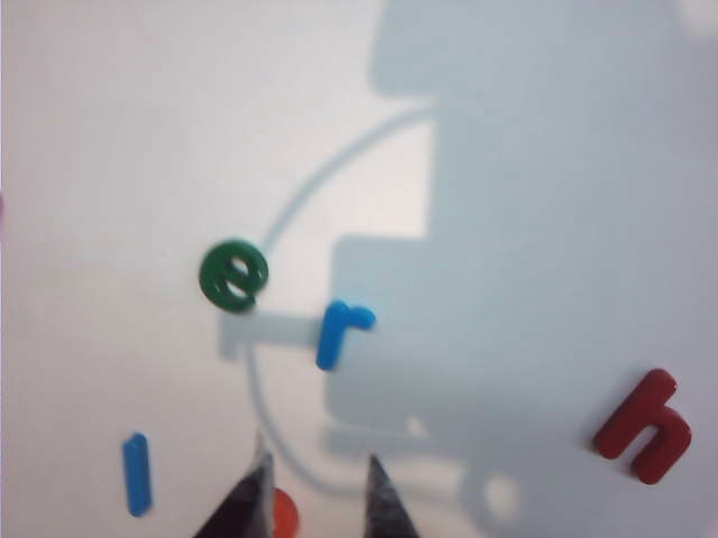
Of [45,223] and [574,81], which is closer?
[574,81]

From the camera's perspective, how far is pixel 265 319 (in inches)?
7.02

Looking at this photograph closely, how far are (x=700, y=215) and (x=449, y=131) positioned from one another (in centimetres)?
7.4

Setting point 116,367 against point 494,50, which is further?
point 116,367

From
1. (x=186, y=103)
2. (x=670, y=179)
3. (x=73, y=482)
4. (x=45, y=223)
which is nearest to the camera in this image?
(x=670, y=179)

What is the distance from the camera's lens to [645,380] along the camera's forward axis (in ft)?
0.504

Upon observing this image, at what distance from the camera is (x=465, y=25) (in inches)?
5.73

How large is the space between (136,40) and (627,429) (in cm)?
19.8

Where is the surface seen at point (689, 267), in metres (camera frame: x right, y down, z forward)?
(0.092, 0.000, 0.146)

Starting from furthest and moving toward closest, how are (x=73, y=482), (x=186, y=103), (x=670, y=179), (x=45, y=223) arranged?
(x=73, y=482) → (x=45, y=223) → (x=186, y=103) → (x=670, y=179)

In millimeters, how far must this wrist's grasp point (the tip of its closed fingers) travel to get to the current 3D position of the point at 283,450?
98

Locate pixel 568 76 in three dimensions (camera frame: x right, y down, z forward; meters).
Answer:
(0.056, -0.053, 0.143)

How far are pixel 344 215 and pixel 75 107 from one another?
10.2 cm

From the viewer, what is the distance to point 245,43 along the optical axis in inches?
6.31

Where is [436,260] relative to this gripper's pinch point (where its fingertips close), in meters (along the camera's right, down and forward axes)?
(0.032, -0.039, 0.065)

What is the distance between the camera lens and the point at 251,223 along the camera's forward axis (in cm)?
17.2

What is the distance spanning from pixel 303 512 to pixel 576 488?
0.315 feet

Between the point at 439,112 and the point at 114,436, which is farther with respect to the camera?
the point at 114,436

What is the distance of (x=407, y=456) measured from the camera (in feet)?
0.580

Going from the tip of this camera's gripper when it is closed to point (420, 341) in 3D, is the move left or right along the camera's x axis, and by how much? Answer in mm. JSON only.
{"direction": "right", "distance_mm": 27}

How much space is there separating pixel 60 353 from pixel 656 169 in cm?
21.7

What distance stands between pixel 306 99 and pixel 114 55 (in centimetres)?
6.8

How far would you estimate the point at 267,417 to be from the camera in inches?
7.31

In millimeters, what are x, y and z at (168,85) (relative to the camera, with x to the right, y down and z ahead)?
(-65, -60, 168)

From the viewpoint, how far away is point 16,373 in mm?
207

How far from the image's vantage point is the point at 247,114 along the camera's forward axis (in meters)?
0.165

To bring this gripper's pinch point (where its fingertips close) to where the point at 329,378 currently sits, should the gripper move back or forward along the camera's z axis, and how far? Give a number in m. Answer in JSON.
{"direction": "forward", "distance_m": 0.082}
